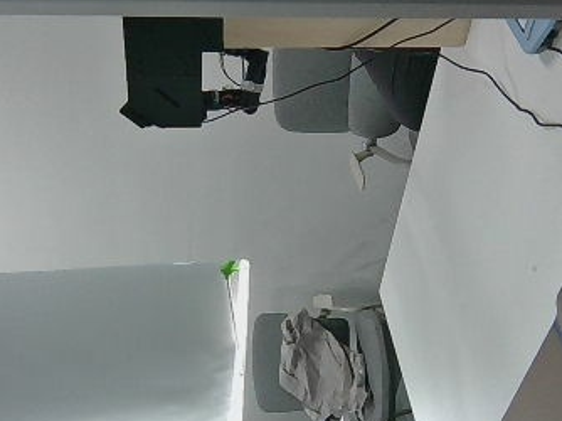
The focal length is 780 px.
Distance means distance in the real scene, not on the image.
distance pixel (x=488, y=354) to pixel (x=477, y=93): 41 cm.
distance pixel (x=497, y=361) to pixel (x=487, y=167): 30 cm.
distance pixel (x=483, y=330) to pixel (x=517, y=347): 12 cm.
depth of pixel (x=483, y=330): 124 cm.
